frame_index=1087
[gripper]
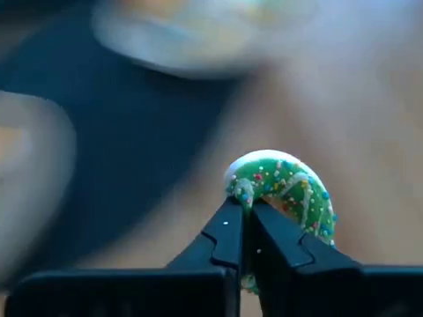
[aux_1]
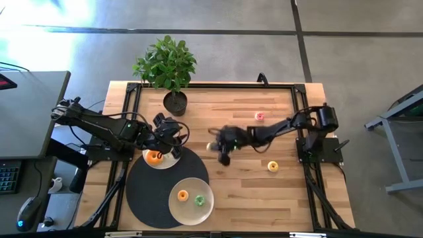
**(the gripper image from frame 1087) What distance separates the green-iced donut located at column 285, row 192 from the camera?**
0.102m

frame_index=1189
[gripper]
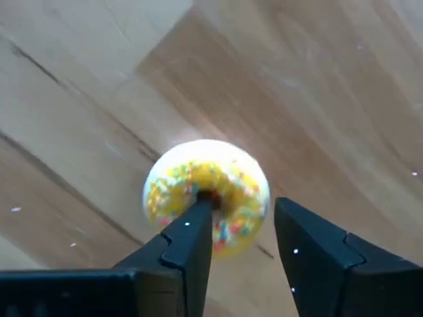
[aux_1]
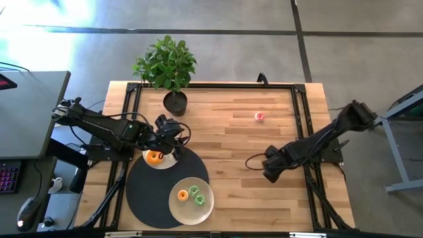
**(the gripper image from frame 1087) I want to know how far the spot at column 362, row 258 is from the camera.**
0.142m

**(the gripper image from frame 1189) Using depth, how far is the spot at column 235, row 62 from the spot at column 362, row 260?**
0.074m

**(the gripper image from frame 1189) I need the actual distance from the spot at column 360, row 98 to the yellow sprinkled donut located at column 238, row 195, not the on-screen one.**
0.059m

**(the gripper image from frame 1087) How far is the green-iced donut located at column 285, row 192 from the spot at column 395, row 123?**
0.118m

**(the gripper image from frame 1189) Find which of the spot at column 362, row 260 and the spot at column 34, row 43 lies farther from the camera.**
The spot at column 34, row 43

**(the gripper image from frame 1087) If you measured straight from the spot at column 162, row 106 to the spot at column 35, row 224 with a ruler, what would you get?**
0.127m

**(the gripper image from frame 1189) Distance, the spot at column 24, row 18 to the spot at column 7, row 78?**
0.022m

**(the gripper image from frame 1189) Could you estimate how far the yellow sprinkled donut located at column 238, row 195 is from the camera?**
0.101m

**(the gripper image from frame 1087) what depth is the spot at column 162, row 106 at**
0.233m

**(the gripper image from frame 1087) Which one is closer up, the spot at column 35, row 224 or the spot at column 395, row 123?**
The spot at column 395, row 123

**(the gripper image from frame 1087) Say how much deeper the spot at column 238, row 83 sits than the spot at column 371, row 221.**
0.076m

